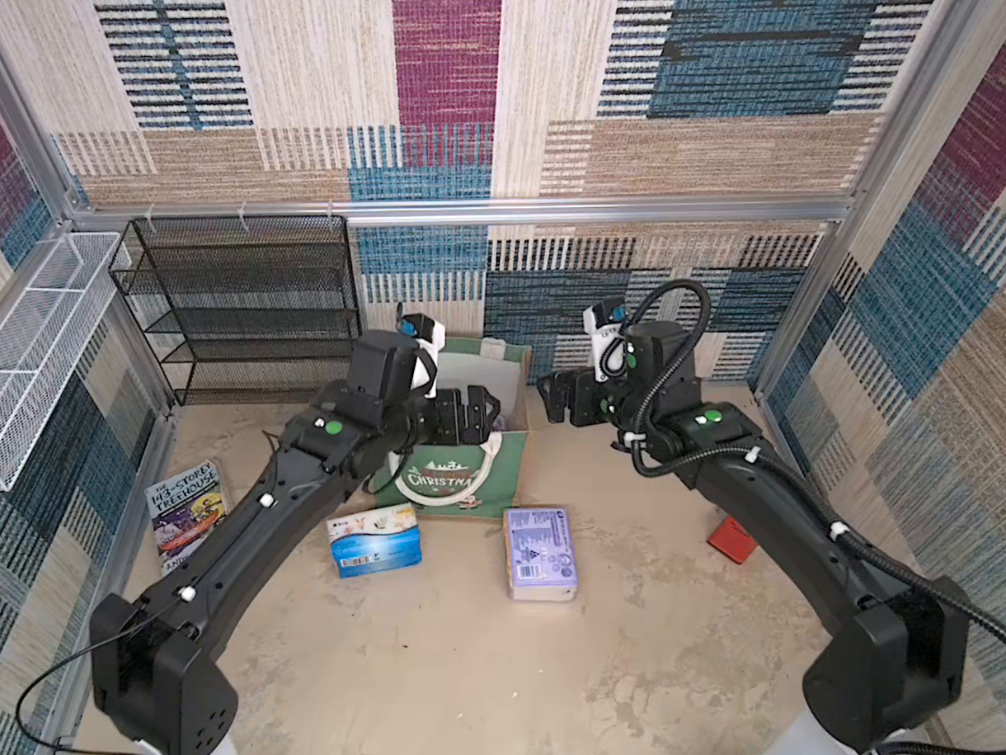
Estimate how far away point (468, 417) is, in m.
0.705
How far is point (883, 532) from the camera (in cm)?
94.5
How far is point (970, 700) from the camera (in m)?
0.799
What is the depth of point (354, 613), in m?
0.946
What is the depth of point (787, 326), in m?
1.120
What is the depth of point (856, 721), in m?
0.472
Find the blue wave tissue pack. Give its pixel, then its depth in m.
(379, 540), 0.922 m
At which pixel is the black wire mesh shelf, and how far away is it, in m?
(218, 301), 1.110 m
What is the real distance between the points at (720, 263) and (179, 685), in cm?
102.9
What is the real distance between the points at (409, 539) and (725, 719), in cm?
49.5
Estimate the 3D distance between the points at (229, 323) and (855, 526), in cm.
111.9
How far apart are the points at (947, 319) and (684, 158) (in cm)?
41.0
